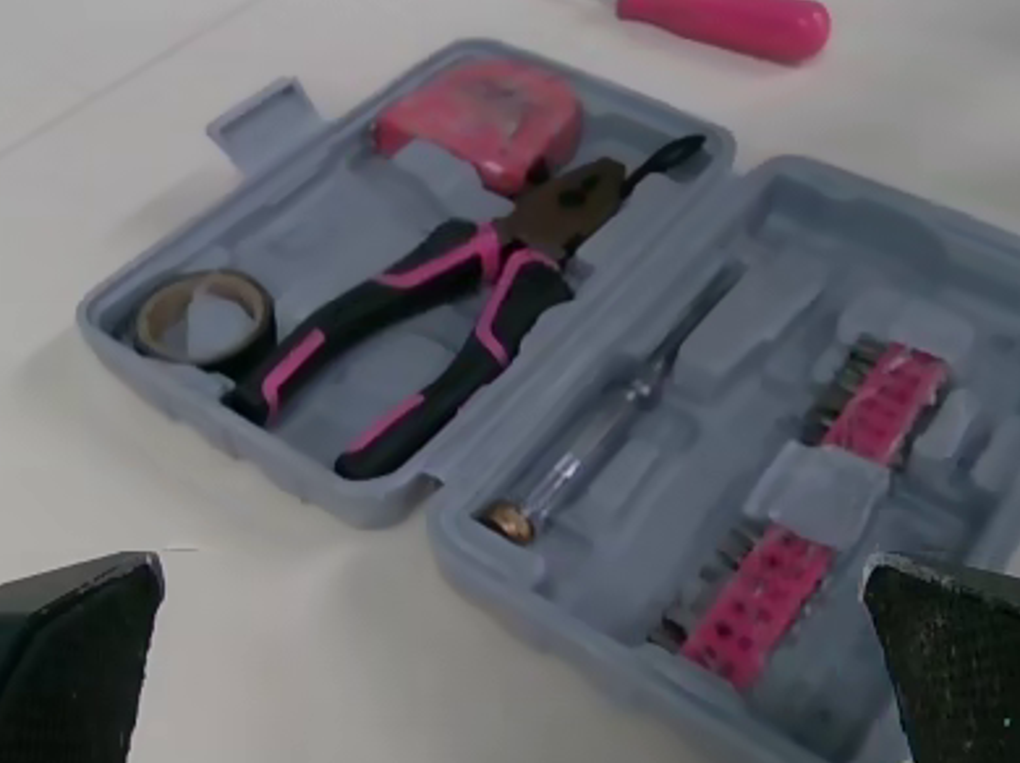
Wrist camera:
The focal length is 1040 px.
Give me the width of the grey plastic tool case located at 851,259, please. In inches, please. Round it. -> 10 in.
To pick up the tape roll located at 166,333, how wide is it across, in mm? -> 43 mm.
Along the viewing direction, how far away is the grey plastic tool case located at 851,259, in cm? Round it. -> 33 cm.
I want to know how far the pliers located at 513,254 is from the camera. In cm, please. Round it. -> 32 cm.
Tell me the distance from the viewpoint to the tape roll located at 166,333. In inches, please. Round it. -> 12 in.
